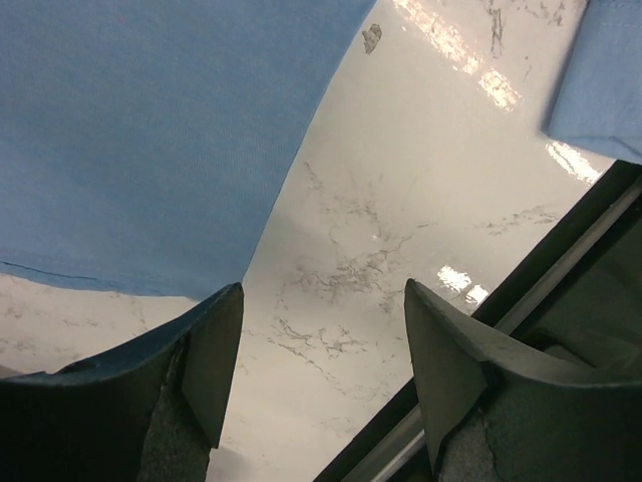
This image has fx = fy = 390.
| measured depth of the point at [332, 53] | 0.159 m |
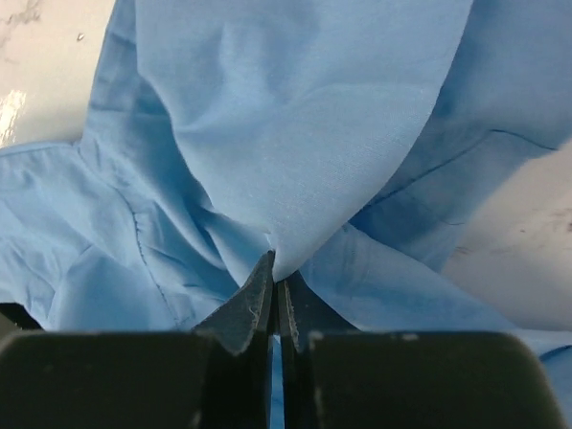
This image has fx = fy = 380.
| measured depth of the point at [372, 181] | 0.141 m |
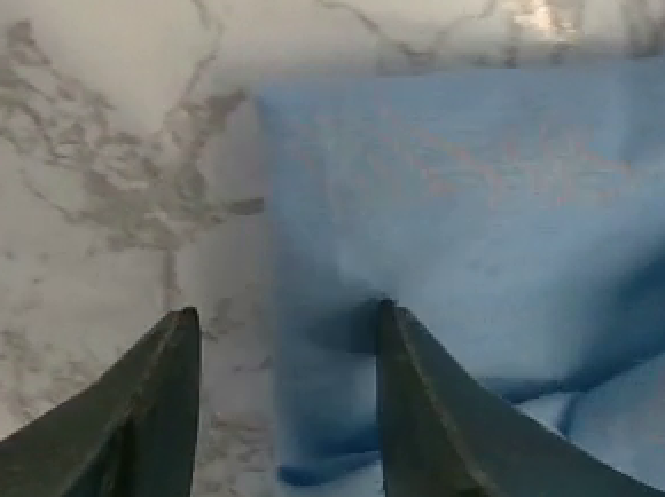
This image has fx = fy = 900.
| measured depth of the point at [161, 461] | 0.107 m |
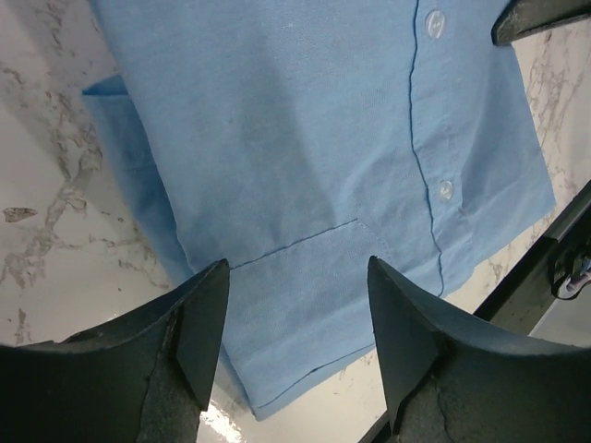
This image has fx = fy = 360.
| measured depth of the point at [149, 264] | 0.161 m |
